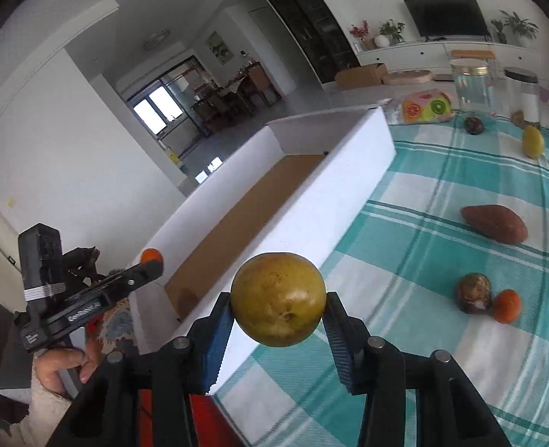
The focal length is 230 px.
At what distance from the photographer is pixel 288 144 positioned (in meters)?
0.537

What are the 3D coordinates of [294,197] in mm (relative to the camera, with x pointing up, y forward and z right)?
(28, 251, 21)

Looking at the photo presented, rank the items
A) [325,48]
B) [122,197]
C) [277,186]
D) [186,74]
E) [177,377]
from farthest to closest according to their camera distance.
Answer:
[186,74], [325,48], [122,197], [277,186], [177,377]

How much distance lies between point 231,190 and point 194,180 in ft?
8.798

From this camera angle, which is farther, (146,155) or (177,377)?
(146,155)

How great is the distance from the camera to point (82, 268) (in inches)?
33.91

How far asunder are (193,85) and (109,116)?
13.405 ft

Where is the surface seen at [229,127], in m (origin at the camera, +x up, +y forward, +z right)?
(1.917, 4.323, -0.902)

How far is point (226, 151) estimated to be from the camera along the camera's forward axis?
311.5 cm

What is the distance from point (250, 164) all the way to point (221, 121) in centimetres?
460.7

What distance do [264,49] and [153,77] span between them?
2516 mm

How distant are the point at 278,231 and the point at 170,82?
227.37 inches

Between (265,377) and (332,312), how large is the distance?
0.615 feet

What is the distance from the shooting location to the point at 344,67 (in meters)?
2.553

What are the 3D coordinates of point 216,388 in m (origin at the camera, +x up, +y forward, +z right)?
(-0.207, 0.234, -0.076)

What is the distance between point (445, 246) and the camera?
214 mm

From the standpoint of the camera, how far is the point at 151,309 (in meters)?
0.306

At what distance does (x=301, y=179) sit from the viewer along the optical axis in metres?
0.451

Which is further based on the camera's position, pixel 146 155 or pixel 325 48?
pixel 325 48

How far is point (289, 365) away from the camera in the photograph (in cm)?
22.0

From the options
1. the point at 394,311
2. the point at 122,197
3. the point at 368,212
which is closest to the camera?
the point at 394,311

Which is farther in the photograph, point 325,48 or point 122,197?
point 325,48

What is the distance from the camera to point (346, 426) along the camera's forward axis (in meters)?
0.143
